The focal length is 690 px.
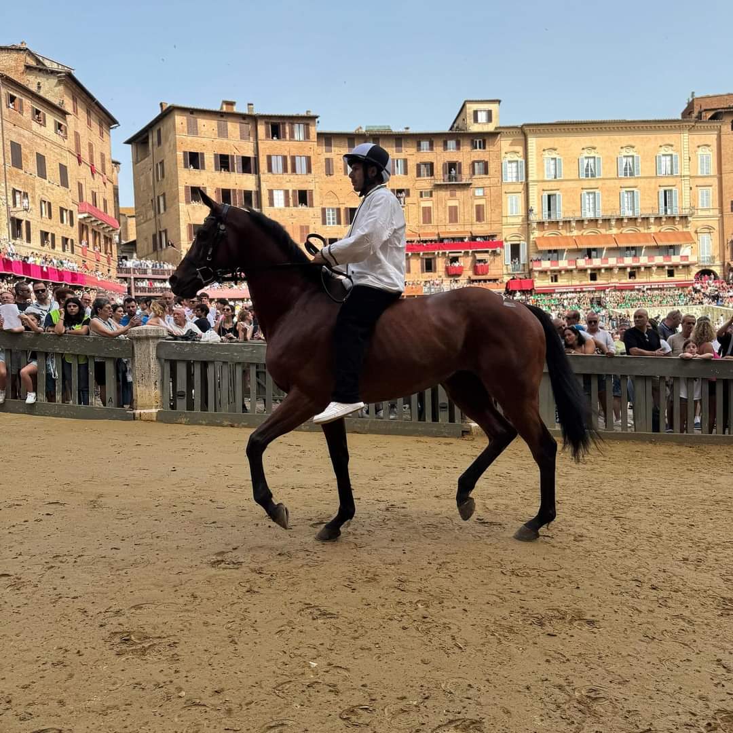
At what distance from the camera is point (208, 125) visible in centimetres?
5375

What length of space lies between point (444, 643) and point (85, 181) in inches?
2245

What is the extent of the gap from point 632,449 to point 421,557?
17.5 feet

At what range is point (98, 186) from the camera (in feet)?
187

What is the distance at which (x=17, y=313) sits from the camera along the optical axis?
1055 cm

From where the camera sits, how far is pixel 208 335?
1116 centimetres

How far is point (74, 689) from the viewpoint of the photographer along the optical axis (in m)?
2.73

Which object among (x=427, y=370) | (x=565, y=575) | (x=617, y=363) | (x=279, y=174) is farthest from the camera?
(x=279, y=174)

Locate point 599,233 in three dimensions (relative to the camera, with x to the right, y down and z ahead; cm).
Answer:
(2166, -1233, 6406)

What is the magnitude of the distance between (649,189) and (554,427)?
2452 inches

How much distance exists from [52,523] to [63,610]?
1.73 m

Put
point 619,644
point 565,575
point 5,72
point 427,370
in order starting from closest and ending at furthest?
1. point 619,644
2. point 565,575
3. point 427,370
4. point 5,72

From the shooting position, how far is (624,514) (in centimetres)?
555

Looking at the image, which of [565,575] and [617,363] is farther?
[617,363]

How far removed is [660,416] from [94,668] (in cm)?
823

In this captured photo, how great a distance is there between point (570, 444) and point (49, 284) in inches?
1249

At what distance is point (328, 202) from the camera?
58906 millimetres

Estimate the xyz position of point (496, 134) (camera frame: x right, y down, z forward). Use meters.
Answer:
(11.77, -20.99, 62.44)

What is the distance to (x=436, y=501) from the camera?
19.8 ft

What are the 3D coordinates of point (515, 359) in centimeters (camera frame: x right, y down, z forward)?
(108, -5, 500)

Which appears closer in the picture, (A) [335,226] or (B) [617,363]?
(B) [617,363]

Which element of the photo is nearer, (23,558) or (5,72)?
(23,558)

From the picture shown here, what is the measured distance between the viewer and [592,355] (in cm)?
941
